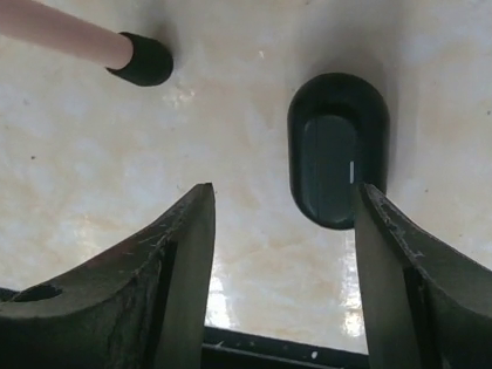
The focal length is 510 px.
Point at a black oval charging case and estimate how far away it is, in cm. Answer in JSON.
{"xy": [337, 110], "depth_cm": 18.2}
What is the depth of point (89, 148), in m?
0.251
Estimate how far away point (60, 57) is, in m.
0.231
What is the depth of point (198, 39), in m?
0.210
